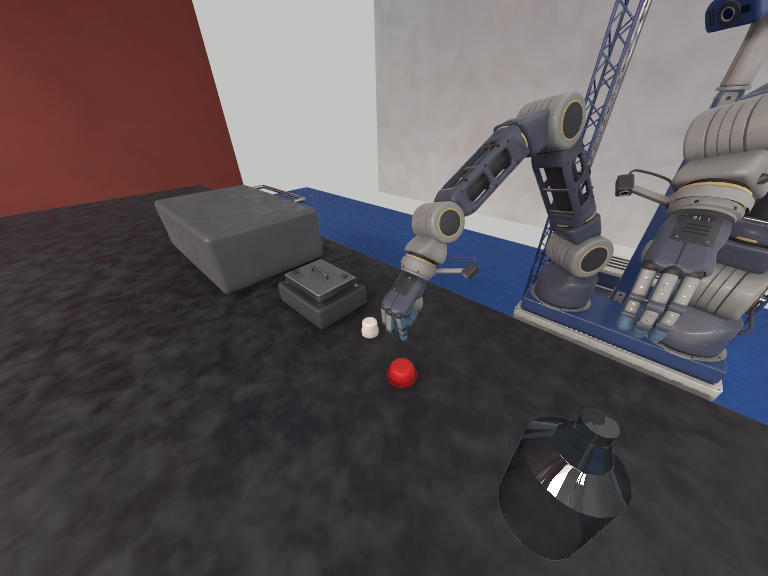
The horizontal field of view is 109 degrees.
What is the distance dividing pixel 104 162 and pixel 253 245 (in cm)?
290.1

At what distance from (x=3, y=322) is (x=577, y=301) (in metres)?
1.619

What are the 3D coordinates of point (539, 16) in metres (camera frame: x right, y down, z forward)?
(1.678, -2.930, 2.967)

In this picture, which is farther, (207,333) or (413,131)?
(413,131)

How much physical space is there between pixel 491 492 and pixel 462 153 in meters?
4.503

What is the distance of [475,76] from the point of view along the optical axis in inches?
142.03

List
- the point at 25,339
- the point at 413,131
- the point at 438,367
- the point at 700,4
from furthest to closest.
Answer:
the point at 413,131 → the point at 700,4 → the point at 25,339 → the point at 438,367

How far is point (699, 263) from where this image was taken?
0.283 m

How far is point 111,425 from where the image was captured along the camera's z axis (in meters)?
0.518

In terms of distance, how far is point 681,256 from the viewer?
29.2cm

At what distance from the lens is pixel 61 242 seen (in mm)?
1266

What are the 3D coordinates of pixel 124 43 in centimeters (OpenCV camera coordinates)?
(-222.6, -209.7, 235.8)

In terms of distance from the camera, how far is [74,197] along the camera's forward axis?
2.468m

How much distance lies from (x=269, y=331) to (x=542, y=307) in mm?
776

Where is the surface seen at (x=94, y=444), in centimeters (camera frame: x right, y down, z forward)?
(-51.4, 27.8, 48.8)

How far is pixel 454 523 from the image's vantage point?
1.273ft

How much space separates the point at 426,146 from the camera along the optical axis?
4.488 metres

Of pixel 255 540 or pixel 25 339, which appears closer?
pixel 255 540

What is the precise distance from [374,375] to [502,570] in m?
0.351

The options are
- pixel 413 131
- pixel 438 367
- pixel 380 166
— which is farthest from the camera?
pixel 380 166

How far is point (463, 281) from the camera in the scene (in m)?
2.654

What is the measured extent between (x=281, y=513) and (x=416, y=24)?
5.320 metres
